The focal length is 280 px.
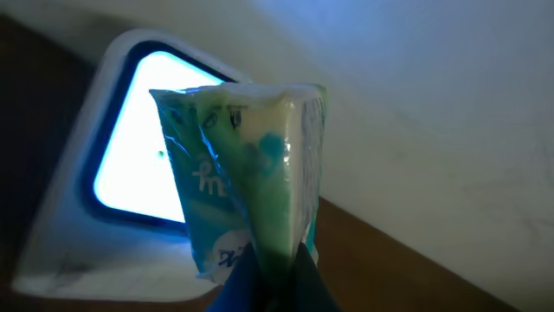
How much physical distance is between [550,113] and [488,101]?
0.043 metres

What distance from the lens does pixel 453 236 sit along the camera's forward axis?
352mm

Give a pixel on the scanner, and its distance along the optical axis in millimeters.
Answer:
(121,173), 126 millimeters

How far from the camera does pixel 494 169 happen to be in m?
0.246

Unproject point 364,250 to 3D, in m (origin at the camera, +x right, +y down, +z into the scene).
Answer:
(0.105, 0.110, 0.325)

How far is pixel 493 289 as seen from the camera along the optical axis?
1.497 feet

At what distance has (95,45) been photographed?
0.201 metres

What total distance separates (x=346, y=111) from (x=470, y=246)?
11.56 inches

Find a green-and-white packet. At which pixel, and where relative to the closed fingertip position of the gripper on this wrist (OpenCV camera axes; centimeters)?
(247, 165), offset (-0.7, -3.2, -2.2)

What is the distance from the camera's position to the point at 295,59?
0.627 ft

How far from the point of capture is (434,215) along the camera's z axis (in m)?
0.322

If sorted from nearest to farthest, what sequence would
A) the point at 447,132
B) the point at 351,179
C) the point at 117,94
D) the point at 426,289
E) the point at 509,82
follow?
1. the point at 117,94
2. the point at 509,82
3. the point at 447,132
4. the point at 351,179
5. the point at 426,289

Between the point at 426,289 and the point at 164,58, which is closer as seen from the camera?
the point at 164,58

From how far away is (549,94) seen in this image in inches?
7.22

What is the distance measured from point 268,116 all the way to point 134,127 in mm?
88

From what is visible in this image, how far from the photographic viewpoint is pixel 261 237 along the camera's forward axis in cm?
7.6

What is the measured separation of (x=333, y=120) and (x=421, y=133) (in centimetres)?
7.2

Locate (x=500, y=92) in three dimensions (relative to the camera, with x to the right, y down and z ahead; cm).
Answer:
(15.3, -4.2, 18.8)
